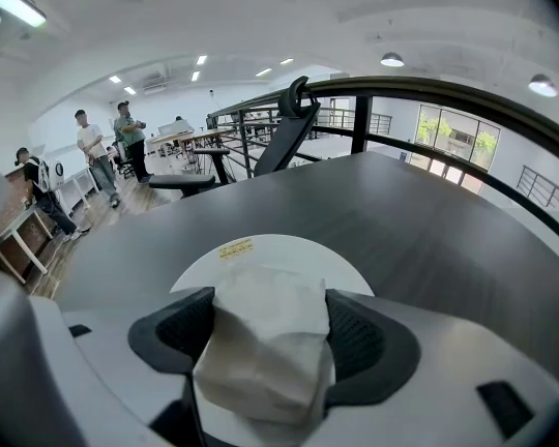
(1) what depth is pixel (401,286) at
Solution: About 12.1 cm.
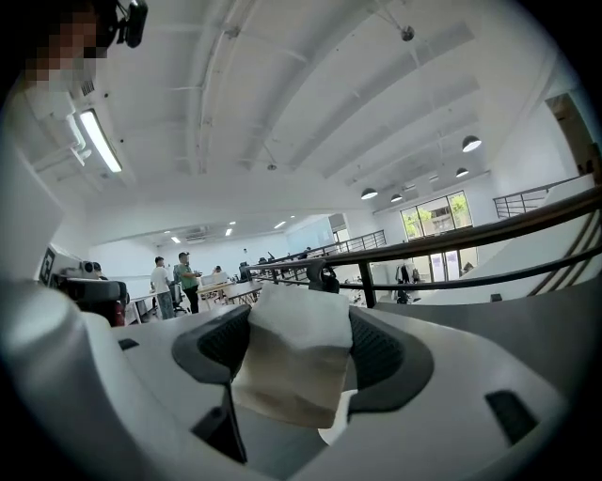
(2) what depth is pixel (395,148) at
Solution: About 381.1 cm.
